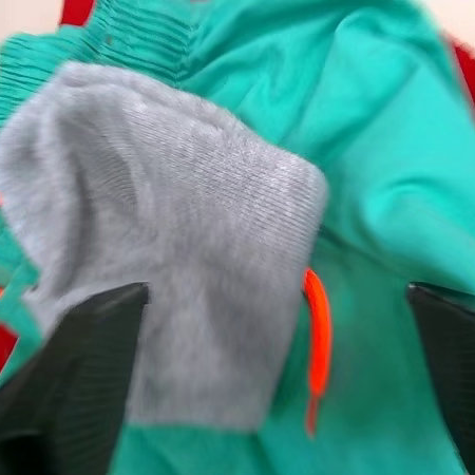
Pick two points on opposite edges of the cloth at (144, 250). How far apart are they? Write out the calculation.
Physical size ≈ 8.4 cm
Edge pixels: (1, 201), (299, 305)
Size in the image = √((299 − 1)² + (305 − 201)²) = 316 px
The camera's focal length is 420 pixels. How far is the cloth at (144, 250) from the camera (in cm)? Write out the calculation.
Depth = focal length × physical size / size in the image = 420 × 8.4 / 316 = 11.2 cm
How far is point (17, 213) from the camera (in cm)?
11.2
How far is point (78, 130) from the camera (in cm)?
10.5
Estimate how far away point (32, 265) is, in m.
0.132
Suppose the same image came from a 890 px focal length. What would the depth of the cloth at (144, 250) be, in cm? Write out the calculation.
Depth = focal length × physical size / size in the image = 890 × 8.4 / 316 = 23.7 cm
